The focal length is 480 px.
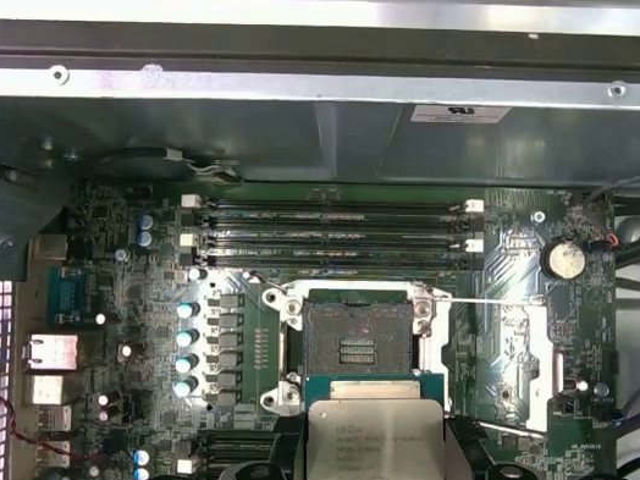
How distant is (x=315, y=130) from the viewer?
18.0 cm

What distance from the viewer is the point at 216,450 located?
25.7 cm

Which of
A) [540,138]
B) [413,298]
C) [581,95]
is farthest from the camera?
[413,298]

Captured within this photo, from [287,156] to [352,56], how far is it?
105 millimetres

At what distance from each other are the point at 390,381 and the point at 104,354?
18.4 cm

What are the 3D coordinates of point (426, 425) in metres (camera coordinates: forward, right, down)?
(0.143, 0.032, 0.056)

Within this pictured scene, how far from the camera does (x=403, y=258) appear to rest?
26.3 cm

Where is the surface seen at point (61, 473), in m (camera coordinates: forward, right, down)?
(0.255, -0.135, 0.122)

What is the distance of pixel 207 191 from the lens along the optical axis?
0.889 feet

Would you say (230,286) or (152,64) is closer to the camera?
(152,64)

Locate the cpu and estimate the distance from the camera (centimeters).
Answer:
(374,446), 14.5 centimeters

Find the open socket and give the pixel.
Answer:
(354, 341)

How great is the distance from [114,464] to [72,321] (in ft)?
0.27

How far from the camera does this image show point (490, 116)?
16.0cm

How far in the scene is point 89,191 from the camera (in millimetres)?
276

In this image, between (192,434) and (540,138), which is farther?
(192,434)

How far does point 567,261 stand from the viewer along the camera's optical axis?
255mm

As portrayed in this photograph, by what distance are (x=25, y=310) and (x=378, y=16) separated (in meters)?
0.26

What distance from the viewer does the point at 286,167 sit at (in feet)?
0.80
